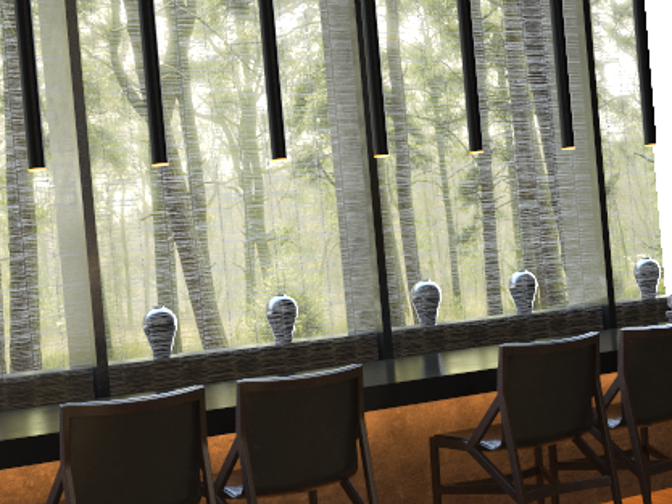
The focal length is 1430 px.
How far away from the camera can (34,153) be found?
5.03 meters

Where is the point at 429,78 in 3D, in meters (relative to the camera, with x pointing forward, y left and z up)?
(23.17, -1.53, 2.83)

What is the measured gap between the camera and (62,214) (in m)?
6.58

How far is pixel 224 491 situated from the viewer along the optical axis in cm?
466

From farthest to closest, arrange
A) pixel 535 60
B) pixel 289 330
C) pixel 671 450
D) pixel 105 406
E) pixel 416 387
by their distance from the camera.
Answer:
pixel 535 60 → pixel 289 330 → pixel 671 450 → pixel 416 387 → pixel 105 406

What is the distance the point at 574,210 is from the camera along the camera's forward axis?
25.8 feet

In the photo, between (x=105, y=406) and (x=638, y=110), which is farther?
(x=638, y=110)

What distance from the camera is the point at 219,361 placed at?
6.73 m

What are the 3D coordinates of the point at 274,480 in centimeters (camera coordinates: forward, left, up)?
(460, 19, -74)

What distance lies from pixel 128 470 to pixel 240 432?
38 cm

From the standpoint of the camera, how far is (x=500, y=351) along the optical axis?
5.04 m

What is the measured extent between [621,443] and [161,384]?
6.89ft

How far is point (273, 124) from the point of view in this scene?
5524 mm

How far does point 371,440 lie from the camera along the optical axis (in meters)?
5.64

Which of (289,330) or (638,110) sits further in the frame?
(638,110)

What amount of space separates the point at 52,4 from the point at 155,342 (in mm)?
1589

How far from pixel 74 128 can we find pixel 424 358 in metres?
1.85

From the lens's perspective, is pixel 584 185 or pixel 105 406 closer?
pixel 105 406

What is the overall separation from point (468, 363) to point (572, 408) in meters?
0.75

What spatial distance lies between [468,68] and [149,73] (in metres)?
1.45

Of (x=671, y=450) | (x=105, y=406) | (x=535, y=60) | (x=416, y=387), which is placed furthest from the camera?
(x=535, y=60)

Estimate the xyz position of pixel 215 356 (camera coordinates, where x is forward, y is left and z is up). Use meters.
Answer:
(6.72, 0.56, -0.49)

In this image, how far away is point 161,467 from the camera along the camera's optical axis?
4388 mm
